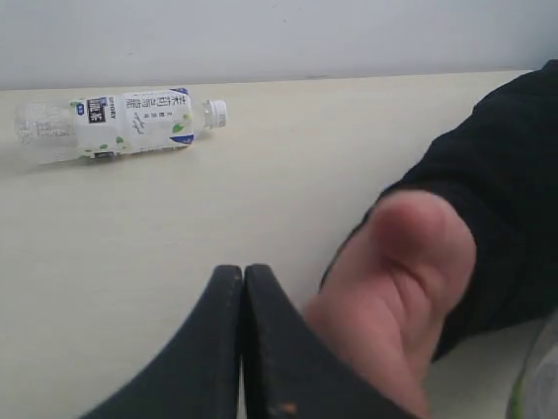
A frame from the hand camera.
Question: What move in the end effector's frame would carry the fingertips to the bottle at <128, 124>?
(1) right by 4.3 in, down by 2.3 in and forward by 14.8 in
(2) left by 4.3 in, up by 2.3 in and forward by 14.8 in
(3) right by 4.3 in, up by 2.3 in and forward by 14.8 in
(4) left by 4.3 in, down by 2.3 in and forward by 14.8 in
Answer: 4

